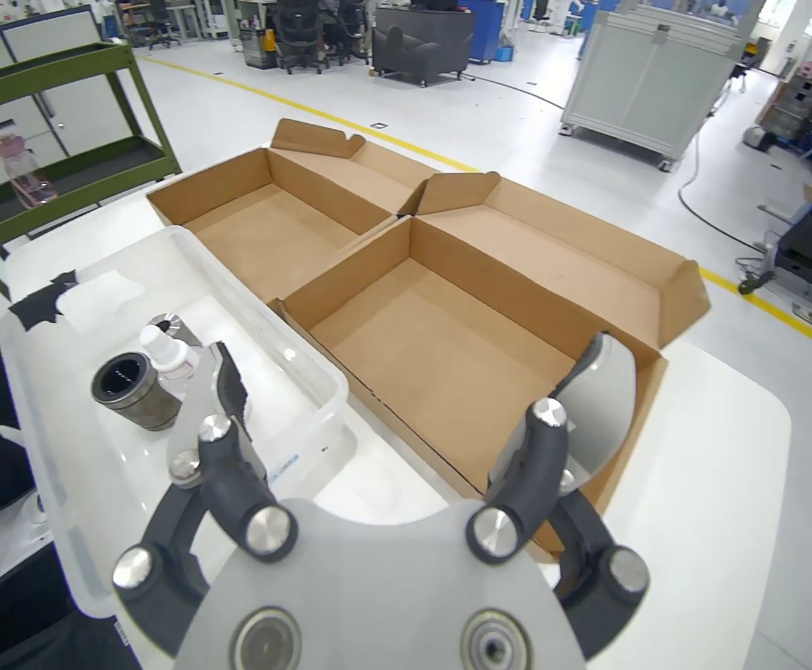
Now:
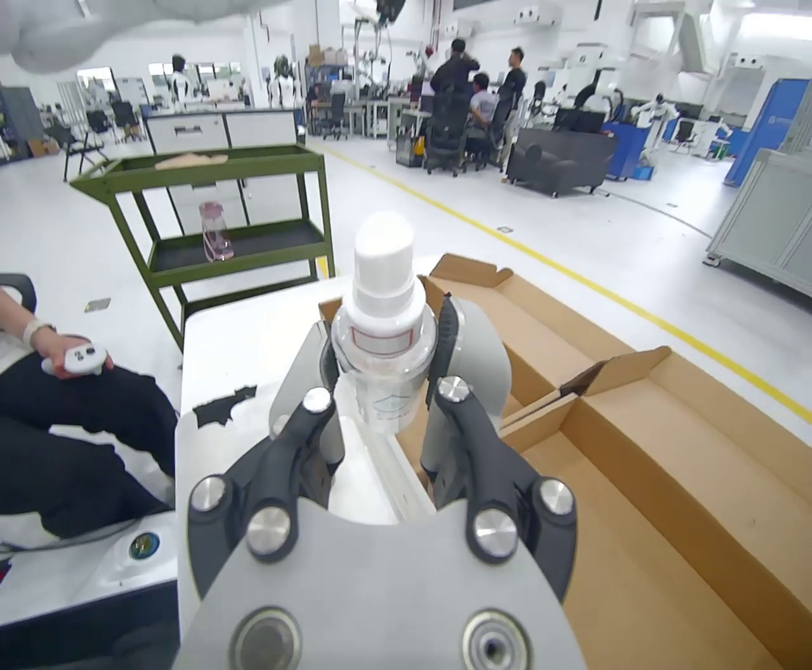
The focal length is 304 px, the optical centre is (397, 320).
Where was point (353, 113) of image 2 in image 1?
[179, 11]
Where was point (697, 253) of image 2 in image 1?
[554, 125]
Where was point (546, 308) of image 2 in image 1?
[398, 167]
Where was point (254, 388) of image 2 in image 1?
[72, 273]
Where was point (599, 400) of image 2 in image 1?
[432, 217]
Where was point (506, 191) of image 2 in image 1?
[375, 84]
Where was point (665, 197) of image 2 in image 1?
[525, 76]
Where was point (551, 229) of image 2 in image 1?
[424, 120]
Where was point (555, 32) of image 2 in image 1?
out of view
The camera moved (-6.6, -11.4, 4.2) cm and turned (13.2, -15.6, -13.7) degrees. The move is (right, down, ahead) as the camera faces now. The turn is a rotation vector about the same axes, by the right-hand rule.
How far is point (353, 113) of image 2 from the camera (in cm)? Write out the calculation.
Match in image 1: (179, 11)
Lens distortion: too large to triangulate
Depth ≈ 511.2 cm
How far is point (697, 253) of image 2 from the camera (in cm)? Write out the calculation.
Match in image 1: (554, 125)
Lens distortion: too large to triangulate
Depth ≈ 203.4 cm
